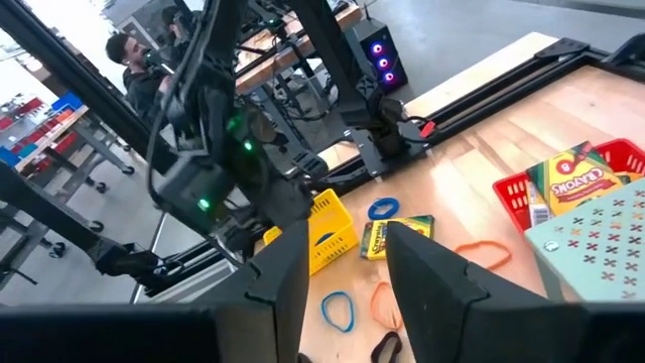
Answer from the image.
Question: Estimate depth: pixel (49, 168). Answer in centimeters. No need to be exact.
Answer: 367 centimeters

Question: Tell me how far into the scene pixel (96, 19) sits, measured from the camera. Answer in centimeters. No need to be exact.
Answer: 415 centimeters

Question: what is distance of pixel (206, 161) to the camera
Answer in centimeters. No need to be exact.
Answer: 35 centimeters

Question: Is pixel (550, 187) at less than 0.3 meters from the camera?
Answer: No

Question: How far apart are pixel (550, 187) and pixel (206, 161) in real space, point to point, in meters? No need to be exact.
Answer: 0.40 meters

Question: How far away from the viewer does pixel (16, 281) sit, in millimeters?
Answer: 3047 millimeters

